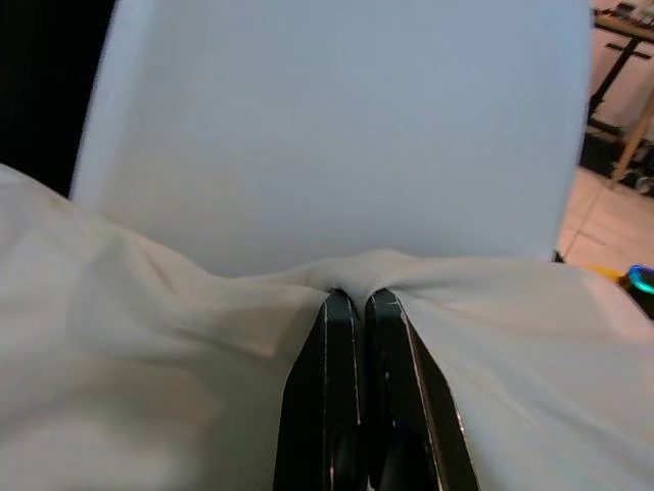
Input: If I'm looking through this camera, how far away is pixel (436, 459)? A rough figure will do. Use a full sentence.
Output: The distance from the camera to pixel (436, 459) comes out to 0.06 meters.
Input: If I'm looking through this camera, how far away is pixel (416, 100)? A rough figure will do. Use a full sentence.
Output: The distance from the camera to pixel (416, 100) comes out to 0.26 meters.
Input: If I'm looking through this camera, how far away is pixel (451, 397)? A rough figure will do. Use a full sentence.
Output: The distance from the camera to pixel (451, 397) comes out to 0.07 meters.
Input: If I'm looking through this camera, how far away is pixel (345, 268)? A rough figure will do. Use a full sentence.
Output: The distance from the camera to pixel (345, 268) comes out to 0.11 meters.
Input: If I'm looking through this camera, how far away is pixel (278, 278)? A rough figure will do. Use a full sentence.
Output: The distance from the camera to pixel (278, 278) comes out to 0.12 meters.
